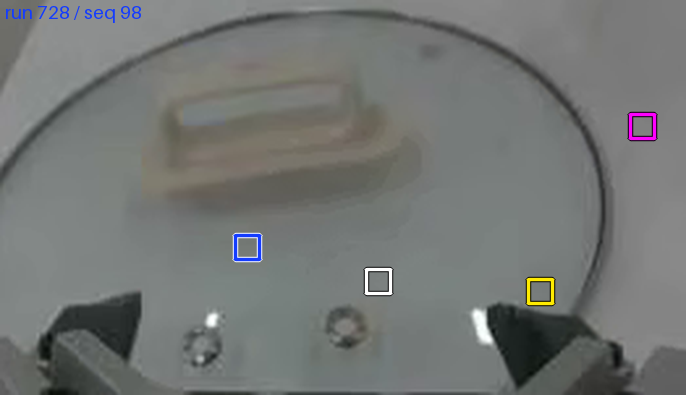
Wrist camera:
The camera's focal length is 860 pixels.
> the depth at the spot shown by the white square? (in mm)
345 mm
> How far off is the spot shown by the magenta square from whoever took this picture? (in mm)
400 mm
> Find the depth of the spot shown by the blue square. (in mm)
364 mm
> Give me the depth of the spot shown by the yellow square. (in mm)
335 mm
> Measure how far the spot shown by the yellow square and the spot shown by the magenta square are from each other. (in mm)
112 mm
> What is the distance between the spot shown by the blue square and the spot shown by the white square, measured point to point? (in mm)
58 mm
